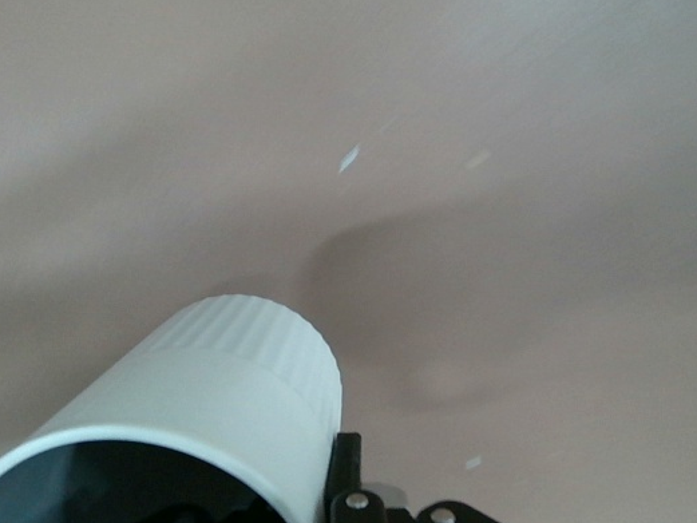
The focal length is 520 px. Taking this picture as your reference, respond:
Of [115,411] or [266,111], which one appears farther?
[266,111]

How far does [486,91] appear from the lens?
239 millimetres

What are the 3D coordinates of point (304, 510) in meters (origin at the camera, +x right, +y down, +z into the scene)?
(-0.010, 0.054, 0.111)

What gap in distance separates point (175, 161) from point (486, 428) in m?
0.217

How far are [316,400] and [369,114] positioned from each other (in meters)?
0.148

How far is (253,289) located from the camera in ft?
0.885

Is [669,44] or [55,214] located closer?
[669,44]

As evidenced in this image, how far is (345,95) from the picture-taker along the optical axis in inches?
9.64

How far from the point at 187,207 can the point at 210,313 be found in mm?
111

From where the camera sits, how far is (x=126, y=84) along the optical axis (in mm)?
248

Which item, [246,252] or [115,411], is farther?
[246,252]

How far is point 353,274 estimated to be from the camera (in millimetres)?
268

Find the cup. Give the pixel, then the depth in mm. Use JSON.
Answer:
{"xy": [173, 446], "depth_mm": 105}

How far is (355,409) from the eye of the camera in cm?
28.6

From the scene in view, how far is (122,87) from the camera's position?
0.814 ft

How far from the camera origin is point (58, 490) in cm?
14.5

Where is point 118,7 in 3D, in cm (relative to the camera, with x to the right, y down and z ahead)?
(-10.5, -11.6, 23.9)

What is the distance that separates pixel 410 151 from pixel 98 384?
17.3cm
